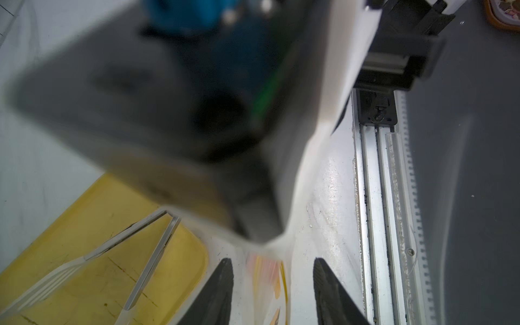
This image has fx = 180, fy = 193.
how far to strafe and how far to raise or lower to aim at the yellow tray @ column 89, row 300 Answer: Left: 24.5 centimeters, then down: 18.3 centimeters
Please report the distance between the lens and the yellow tray @ column 89, row 300. Answer: Roughly 25.0 centimeters
